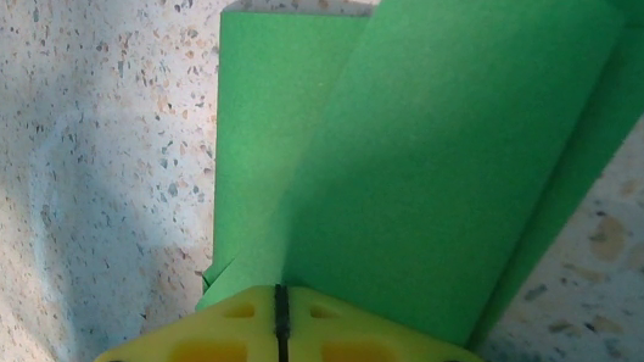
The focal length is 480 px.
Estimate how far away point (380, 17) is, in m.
0.071
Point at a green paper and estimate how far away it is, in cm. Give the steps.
Position in the image: (465, 83)
Opposite edges: (327, 107), (523, 224)
Size in the image = √((523 - 327)² + (224 - 107)²) = 228 px
Real size ≈ 3.3 cm
Depth = focal length · real size / size in the image = 480 · 3.3 / 228 = 6.9 cm
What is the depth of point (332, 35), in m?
0.078
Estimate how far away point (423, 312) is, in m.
0.072
